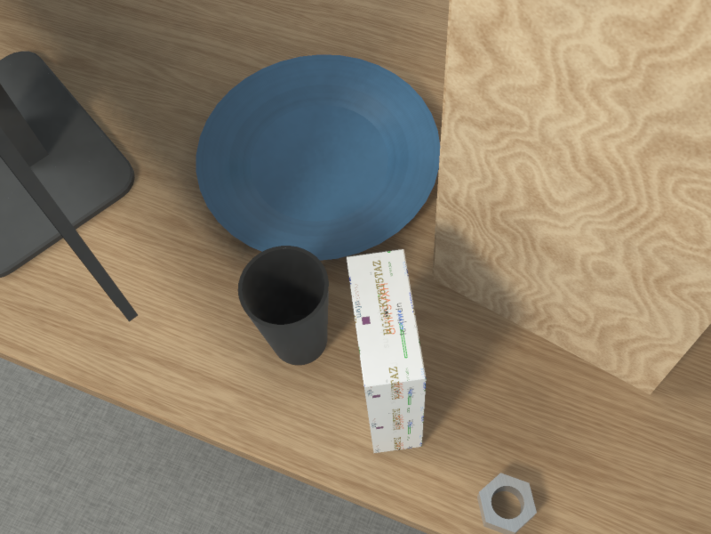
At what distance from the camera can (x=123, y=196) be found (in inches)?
31.05

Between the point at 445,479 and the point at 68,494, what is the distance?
0.855 m

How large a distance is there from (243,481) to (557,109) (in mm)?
989

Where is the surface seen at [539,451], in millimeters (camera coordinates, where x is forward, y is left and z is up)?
(665, -145, -146)

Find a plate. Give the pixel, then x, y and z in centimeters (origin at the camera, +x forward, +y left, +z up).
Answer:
[318, 156], at (79.4, 3.5, 10.4)

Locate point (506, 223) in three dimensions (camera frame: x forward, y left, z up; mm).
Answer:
(587, -105, 30)

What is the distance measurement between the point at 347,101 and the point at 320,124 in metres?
0.036

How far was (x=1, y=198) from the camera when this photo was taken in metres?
0.786

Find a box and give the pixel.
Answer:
(388, 349)

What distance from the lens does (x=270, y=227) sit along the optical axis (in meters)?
0.755

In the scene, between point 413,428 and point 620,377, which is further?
point 620,377

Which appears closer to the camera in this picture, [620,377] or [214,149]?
[620,377]

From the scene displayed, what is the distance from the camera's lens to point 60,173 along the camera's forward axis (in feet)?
2.607

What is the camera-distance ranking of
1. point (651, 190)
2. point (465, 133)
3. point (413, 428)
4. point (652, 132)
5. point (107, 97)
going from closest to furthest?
point (652, 132)
point (651, 190)
point (465, 133)
point (413, 428)
point (107, 97)

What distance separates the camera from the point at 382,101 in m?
0.809

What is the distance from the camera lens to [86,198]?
78.0 centimetres

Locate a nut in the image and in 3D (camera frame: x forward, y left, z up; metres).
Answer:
(514, 489), at (0.637, -0.120, -0.168)

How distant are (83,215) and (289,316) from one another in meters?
0.219

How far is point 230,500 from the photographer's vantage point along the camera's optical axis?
1295mm

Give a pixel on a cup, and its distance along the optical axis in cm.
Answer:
(288, 299), 69.9 cm

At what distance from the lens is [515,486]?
2.080ft
